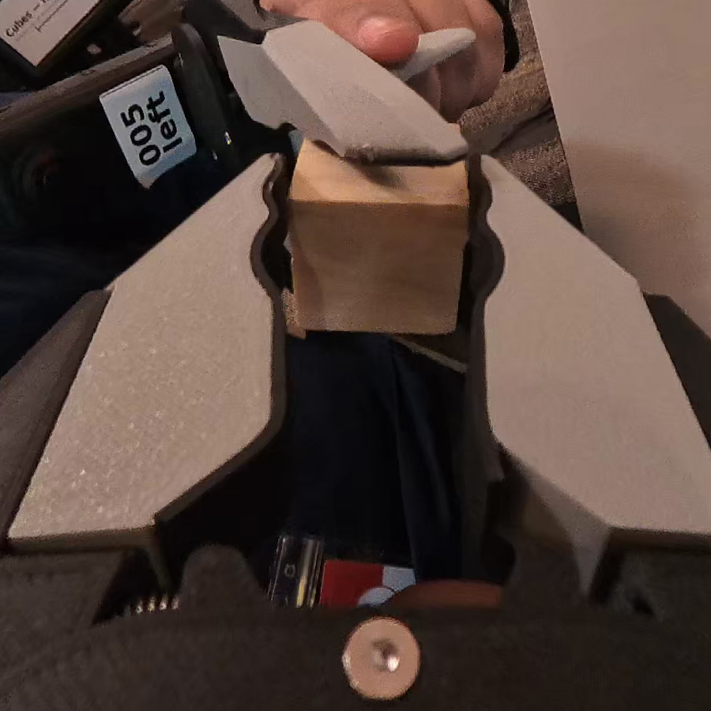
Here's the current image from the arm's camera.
the depth at the spot at (482, 470) (mm)? Just the number.
=> 81
How far does the spot at (70, 57) lie from the point of view of this shot (mm)? Just the number.
=> 691
How do the spot at (413, 492) and the spot at (205, 508) compare, which is closer to the camera?
=> spot at (205, 508)
Estimate how far from the lens the spot at (422, 490) is. [mm] Just the number.
=> 405
Of the spot at (186, 511) and the spot at (218, 50), is the latter farther from the camera?
=> yes
Could you tell me how far apart the spot at (70, 57) and the spot at (413, 492) really are (mm)? Just the number.
=> 630
Distance of the spot at (205, 508) relative to the spot at (482, 470) (mm)? Just the number.
=> 32
